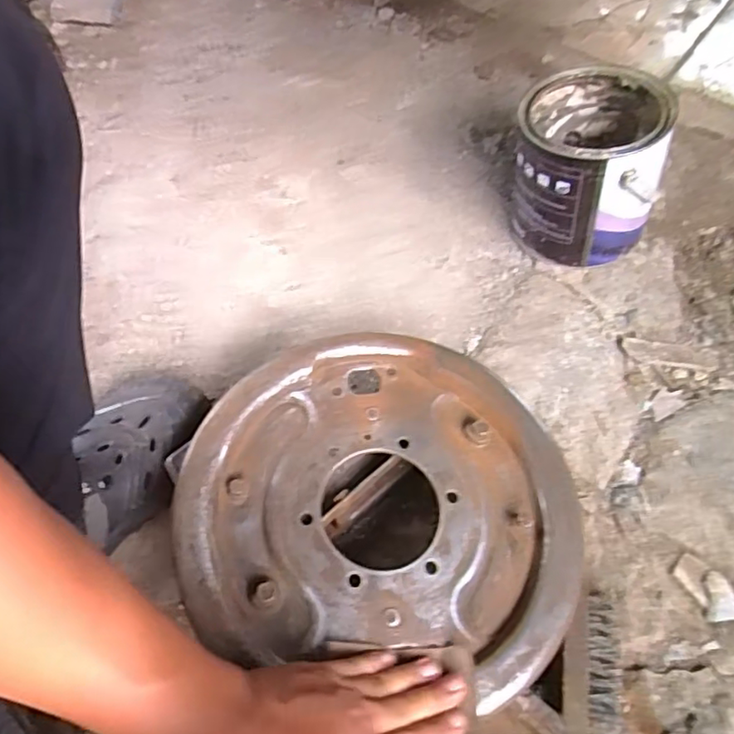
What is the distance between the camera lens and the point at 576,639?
0.482 meters

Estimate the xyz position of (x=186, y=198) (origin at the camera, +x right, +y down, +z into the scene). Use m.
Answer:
(-0.231, -0.216, 0.778)

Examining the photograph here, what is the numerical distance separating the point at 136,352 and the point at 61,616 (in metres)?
0.451

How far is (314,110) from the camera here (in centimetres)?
83.2

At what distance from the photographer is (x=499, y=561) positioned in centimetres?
45.3

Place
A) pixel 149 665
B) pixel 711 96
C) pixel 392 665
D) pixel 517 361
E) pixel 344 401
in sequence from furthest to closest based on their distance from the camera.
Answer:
1. pixel 711 96
2. pixel 517 361
3. pixel 344 401
4. pixel 392 665
5. pixel 149 665

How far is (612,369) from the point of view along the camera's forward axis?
2.006ft

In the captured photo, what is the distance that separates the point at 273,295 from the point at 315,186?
0.170 m

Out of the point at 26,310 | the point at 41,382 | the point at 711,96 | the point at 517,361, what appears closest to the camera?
the point at 26,310

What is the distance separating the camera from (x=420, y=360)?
1.711ft

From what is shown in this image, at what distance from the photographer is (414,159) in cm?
77.9

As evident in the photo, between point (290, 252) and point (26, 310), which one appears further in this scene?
point (290, 252)

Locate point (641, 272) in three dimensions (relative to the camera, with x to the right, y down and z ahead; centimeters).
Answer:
(30.2, -10.4, 66.9)

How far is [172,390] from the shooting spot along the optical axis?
56.0cm

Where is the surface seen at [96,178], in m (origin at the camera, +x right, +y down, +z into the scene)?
(-0.353, -0.247, 0.795)

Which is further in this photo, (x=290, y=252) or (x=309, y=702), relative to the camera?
(x=290, y=252)

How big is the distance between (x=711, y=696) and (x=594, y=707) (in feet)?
0.326

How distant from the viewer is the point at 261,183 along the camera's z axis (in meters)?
0.782

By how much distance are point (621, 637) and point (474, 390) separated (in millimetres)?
235

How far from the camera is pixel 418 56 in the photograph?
2.850ft

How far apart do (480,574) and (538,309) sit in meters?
0.312

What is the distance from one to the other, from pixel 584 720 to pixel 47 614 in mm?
390

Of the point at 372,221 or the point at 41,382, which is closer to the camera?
the point at 41,382
